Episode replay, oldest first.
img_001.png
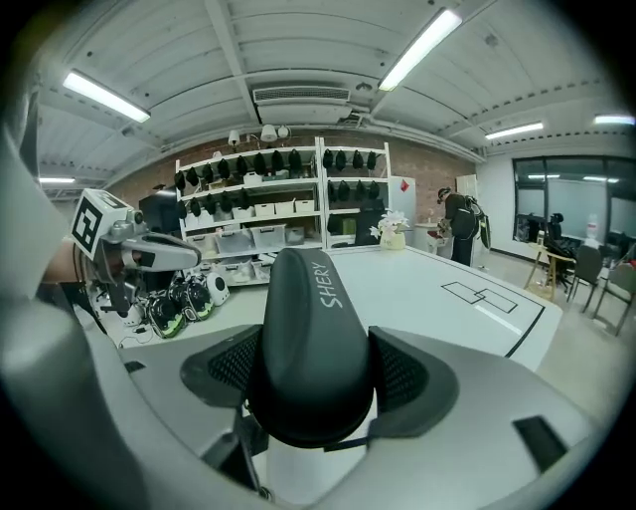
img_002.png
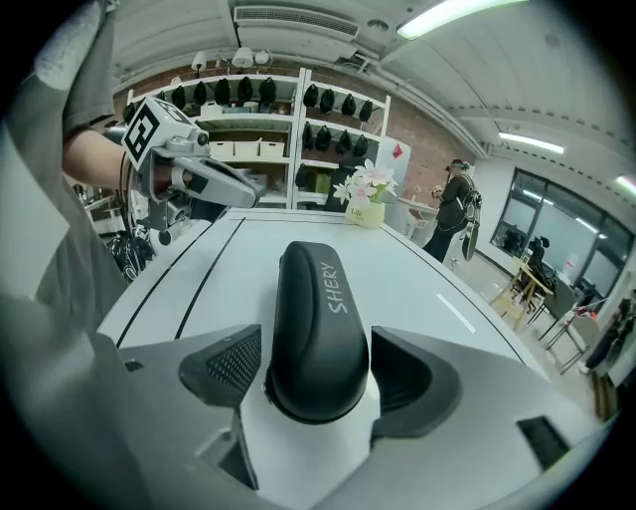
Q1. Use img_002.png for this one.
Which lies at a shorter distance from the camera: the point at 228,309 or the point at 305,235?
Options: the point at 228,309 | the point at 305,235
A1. the point at 228,309

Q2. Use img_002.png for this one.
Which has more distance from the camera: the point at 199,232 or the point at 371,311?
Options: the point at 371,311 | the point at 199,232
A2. the point at 199,232

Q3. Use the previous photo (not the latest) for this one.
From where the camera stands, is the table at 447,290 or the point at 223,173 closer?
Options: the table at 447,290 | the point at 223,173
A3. the table at 447,290

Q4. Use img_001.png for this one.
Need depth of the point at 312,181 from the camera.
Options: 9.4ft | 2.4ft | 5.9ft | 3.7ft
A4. 5.9ft

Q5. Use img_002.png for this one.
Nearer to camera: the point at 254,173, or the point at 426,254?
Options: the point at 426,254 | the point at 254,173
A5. the point at 426,254

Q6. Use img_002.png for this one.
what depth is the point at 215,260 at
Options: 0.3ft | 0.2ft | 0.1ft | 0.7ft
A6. 0.7ft

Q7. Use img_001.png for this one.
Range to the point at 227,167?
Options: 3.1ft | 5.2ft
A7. 5.2ft

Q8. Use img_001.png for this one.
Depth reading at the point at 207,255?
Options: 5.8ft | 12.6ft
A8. 5.8ft

